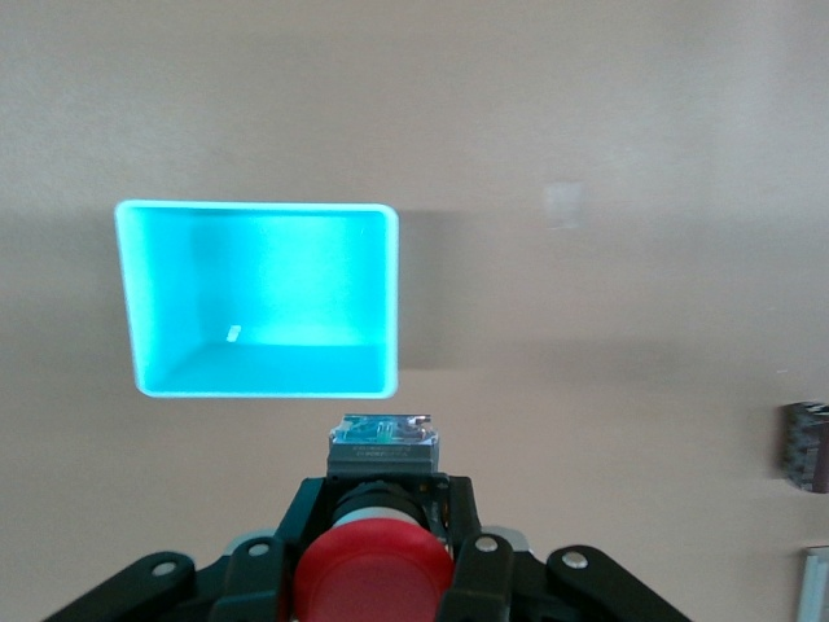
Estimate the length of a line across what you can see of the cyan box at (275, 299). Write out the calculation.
Actual size ≈ 14.6 cm
Opposite edges: (124, 298), (396, 300)
Size in the image = √((396 − 124)² + (300 − 298)²) = 272 px
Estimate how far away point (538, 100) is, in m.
0.317
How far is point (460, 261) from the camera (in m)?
0.341
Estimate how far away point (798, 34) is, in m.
0.313
